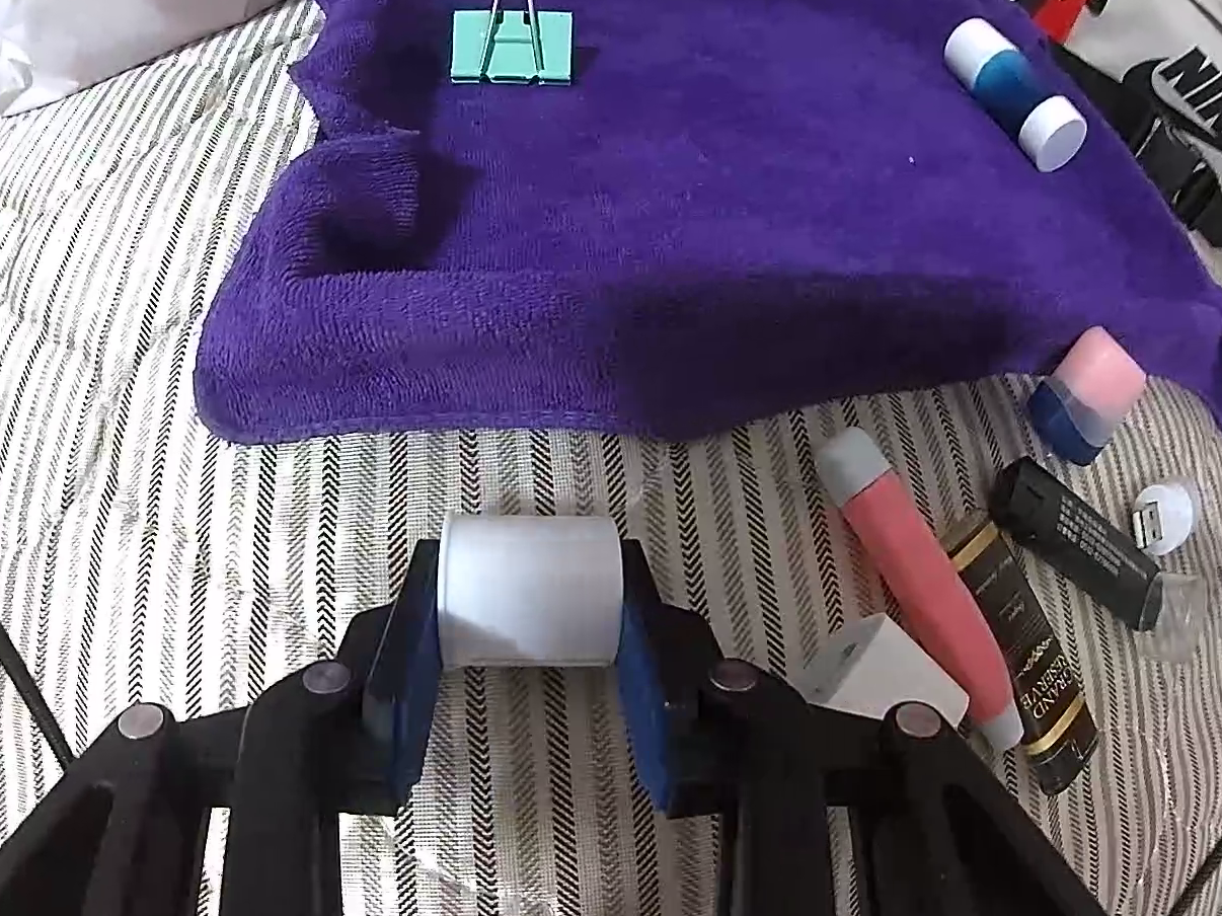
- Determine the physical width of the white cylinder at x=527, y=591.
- About 1.2 inches.
